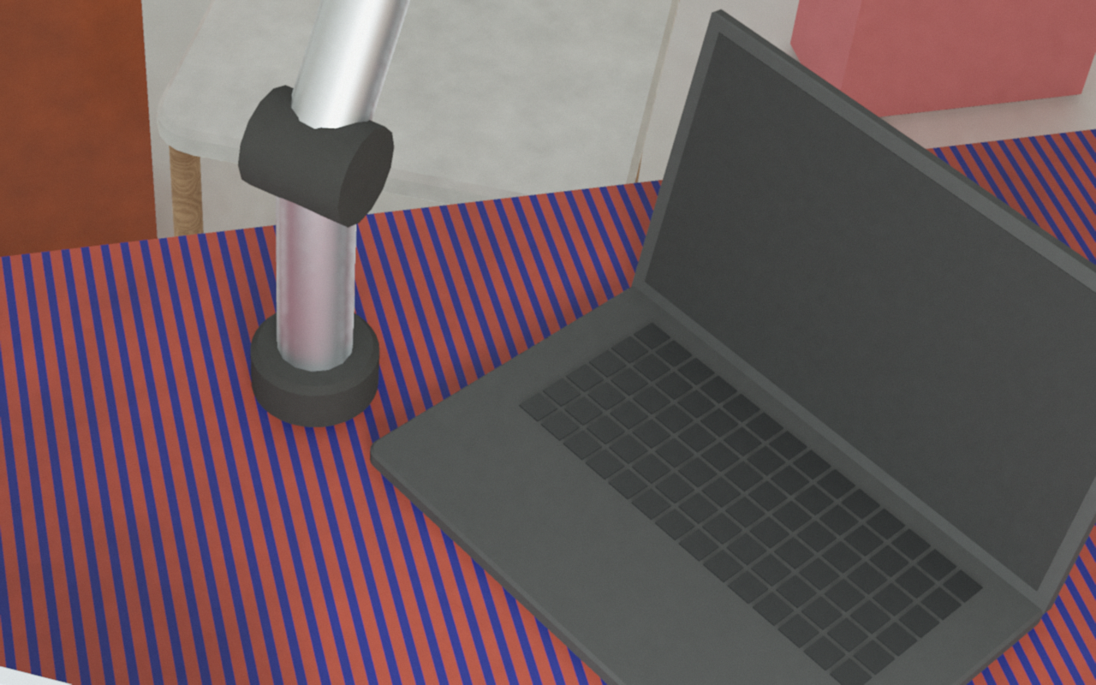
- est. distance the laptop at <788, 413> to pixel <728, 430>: 0.04 m
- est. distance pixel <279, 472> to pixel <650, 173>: 1.46 m
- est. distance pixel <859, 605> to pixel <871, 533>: 0.05 m
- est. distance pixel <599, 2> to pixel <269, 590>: 1.06 m
